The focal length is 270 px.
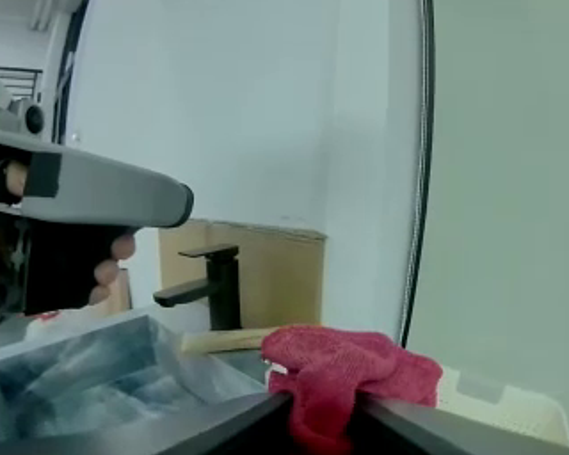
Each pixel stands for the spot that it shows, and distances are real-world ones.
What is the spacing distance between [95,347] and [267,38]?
0.753 metres

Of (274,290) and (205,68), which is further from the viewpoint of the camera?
(205,68)

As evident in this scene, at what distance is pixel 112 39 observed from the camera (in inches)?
49.11

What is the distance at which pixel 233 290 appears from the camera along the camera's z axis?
18.82 inches

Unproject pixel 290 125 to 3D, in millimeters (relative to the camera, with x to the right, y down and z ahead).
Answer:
(9, -199, 512)

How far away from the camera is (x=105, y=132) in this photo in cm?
122.6

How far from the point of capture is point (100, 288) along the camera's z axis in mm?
144

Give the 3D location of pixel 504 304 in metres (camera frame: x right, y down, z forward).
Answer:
(0.438, 0.149, 0.416)

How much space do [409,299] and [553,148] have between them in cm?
43.4

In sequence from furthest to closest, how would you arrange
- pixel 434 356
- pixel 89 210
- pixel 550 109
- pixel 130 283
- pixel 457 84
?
pixel 130 283
pixel 434 356
pixel 457 84
pixel 550 109
pixel 89 210

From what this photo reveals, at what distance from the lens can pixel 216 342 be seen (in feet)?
1.415

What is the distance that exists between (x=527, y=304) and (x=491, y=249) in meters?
0.137

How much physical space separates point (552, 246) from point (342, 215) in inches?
16.36

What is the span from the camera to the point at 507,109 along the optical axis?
0.401 metres

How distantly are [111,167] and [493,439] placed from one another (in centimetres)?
16.9

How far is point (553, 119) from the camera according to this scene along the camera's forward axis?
34.6 centimetres

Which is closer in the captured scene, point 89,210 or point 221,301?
point 89,210

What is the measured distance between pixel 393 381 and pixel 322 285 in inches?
13.93

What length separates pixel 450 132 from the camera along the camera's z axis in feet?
1.561

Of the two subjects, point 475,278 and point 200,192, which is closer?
point 475,278

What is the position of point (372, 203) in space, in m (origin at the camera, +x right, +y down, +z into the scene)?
(0.132, -0.038, 0.389)

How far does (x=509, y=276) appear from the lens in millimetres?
411

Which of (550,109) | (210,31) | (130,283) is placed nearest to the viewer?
(550,109)
